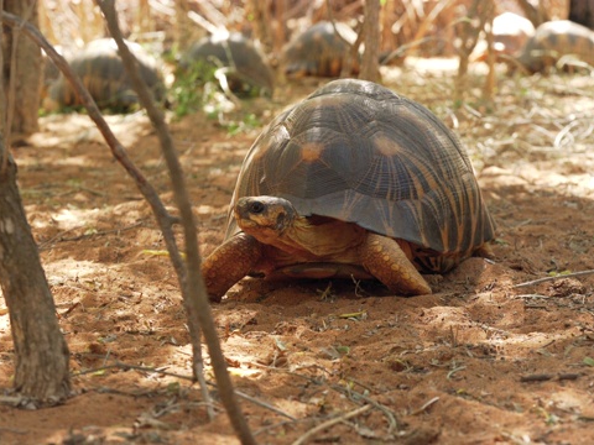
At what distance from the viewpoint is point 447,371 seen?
9.60ft

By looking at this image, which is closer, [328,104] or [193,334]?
[193,334]

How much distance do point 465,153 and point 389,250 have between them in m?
1.00

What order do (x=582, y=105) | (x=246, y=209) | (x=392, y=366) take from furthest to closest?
(x=582, y=105) > (x=246, y=209) > (x=392, y=366)

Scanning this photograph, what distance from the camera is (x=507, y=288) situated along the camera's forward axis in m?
3.90

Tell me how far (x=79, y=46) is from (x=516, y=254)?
9.36 meters

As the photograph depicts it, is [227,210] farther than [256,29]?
No

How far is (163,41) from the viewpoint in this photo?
44.8 ft

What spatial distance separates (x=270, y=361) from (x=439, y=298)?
3.38 ft

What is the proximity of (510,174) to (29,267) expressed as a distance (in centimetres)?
460

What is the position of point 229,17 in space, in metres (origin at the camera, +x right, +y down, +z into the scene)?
(-1.03, -3.12, 13.68)

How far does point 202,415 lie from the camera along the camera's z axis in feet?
8.15

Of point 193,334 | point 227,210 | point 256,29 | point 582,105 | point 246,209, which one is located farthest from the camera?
point 256,29

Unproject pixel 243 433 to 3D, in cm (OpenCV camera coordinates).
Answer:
(-13, 50, 211)

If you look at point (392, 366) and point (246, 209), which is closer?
point (392, 366)

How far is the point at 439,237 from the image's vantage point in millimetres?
4006

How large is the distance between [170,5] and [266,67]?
4.09 m

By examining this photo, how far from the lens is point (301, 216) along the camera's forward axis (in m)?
3.79

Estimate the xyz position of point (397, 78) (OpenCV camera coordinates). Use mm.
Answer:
(1265, -1809, 11330)

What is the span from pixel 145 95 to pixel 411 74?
9736 millimetres

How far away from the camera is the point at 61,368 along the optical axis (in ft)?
8.18

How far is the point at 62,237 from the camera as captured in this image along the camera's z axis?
4.90m

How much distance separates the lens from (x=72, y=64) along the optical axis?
10.1 meters
